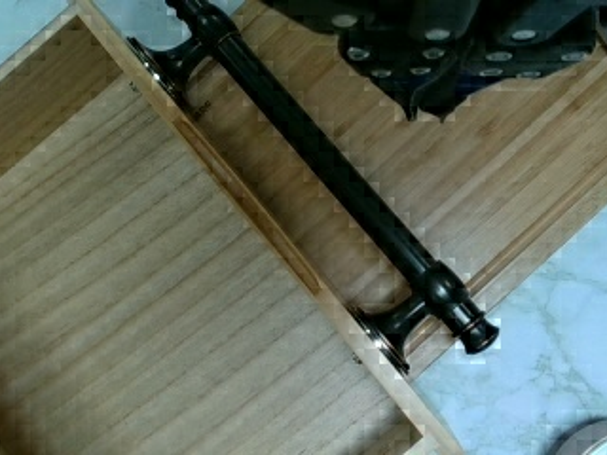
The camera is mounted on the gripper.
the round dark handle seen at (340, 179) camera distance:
37 centimetres
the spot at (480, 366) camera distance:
42 centimetres
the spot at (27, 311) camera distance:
45 centimetres
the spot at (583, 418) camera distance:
41 centimetres
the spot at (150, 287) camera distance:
44 centimetres
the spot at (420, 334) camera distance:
42 centimetres
